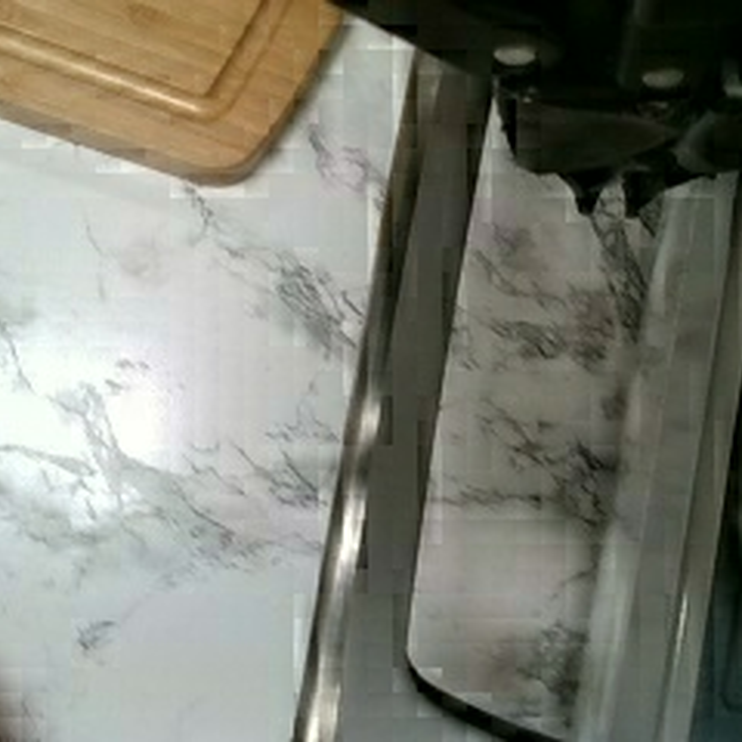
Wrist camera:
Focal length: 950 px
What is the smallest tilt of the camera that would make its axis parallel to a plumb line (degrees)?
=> 10
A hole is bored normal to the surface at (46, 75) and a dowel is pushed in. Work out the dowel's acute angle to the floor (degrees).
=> 85
